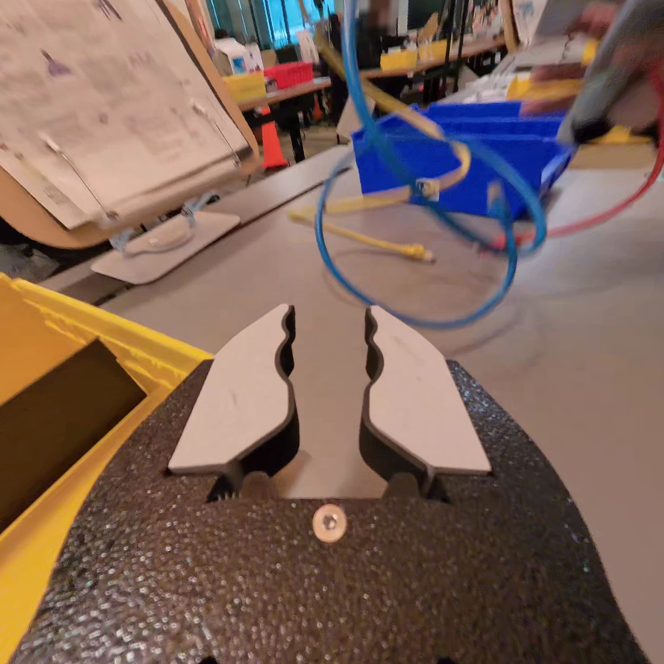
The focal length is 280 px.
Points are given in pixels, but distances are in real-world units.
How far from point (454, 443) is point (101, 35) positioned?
0.551m

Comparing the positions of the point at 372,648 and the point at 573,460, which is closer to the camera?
the point at 372,648

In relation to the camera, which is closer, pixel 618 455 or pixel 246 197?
pixel 618 455

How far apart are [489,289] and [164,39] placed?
1.745 ft

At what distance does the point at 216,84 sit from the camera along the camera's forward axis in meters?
0.421

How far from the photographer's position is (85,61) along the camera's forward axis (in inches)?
12.59

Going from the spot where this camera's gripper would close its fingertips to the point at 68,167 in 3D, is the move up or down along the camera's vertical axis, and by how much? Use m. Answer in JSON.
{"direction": "up", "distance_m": 0.169}

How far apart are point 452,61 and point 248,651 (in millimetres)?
4057

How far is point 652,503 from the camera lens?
0.157m

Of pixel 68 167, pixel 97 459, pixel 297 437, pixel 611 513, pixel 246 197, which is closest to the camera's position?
pixel 297 437

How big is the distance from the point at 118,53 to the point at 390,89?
3456 mm

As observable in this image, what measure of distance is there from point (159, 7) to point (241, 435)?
0.590m

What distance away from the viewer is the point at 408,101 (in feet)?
12.267

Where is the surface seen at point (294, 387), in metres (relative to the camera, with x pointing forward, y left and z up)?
(0.247, 0.034, -0.049)

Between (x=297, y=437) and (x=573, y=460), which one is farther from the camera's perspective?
(x=573, y=460)

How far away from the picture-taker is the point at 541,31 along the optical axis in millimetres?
226

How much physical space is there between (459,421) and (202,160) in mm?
471

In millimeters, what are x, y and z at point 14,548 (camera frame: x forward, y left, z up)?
(183, 209, -142)

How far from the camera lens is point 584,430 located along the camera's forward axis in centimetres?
19.0

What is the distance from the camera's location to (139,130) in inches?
13.77

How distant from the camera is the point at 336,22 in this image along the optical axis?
303.0 cm

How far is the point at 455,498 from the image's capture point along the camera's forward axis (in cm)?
5.6

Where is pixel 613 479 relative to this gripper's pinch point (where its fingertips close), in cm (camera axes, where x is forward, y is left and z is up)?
(2.5, -17.0, -10.0)

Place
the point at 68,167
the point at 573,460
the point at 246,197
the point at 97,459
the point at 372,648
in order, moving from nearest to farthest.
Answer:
the point at 372,648 < the point at 573,460 < the point at 97,459 < the point at 68,167 < the point at 246,197

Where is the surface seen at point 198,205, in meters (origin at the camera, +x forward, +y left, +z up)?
(0.511, 0.244, 0.232)

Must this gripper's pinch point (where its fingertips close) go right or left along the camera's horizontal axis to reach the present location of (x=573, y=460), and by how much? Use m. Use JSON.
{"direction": "right", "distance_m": 0.155}

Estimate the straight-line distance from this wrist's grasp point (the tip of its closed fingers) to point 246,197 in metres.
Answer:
0.586
